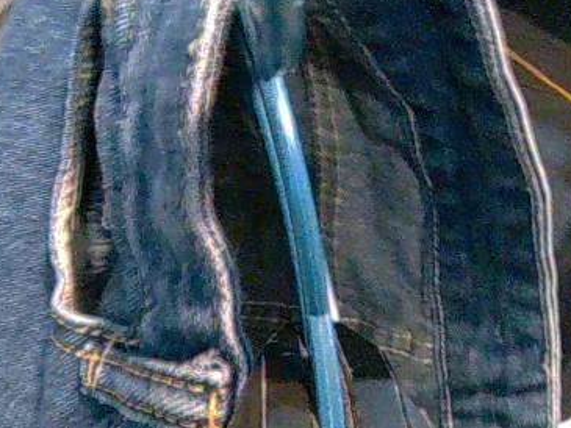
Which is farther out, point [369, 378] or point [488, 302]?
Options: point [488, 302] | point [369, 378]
point [488, 302]

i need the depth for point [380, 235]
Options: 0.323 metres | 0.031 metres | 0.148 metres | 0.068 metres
0.148 metres

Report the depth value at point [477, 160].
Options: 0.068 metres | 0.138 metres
0.138 metres

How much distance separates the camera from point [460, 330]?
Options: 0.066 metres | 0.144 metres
0.144 metres

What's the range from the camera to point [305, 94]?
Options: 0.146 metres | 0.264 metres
0.146 metres

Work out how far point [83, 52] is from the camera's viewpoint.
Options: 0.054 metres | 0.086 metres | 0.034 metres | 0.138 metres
0.138 metres

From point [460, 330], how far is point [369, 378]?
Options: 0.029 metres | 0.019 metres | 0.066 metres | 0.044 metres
0.066 metres

